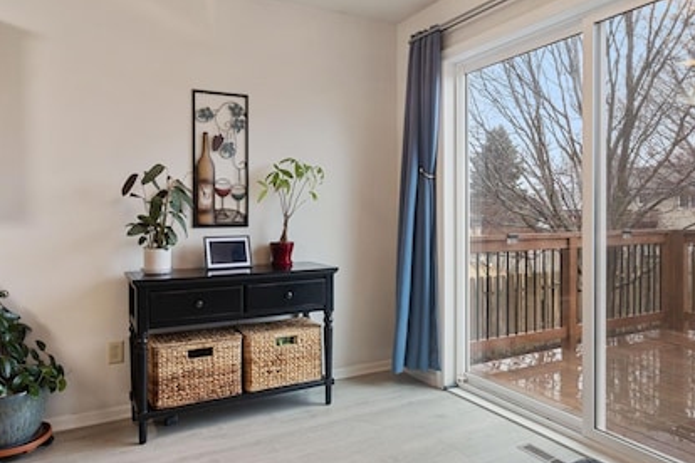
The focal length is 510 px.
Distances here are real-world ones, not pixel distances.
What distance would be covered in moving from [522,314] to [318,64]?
208 cm

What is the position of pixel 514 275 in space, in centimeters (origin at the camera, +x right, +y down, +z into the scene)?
(101, 27, 309)

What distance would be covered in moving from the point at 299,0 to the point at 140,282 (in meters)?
2.03

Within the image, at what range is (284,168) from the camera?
130 inches

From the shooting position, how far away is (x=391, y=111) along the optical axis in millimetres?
3704

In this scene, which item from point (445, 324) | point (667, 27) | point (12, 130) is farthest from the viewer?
point (445, 324)

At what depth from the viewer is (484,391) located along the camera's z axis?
320 centimetres

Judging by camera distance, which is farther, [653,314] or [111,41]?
[111,41]

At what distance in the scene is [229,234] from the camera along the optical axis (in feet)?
10.3

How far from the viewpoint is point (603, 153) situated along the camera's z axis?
7.99ft

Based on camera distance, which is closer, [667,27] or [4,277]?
[667,27]

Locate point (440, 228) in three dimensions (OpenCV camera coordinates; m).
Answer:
(0.61, -0.02, 3.33)

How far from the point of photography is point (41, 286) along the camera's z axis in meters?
2.68

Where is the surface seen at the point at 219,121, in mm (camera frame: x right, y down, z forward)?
(-782, -672, 3086)

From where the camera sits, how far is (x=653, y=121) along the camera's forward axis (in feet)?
7.37

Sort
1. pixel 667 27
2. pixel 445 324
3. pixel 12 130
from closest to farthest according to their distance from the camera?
pixel 667 27 → pixel 12 130 → pixel 445 324

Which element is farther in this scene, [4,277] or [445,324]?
[445,324]

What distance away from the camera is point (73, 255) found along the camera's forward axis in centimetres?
275

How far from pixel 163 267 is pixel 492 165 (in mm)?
2043

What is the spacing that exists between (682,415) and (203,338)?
230cm

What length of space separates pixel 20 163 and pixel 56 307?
2.55 feet

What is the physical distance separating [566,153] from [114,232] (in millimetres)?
2498

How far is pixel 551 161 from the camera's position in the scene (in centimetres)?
277
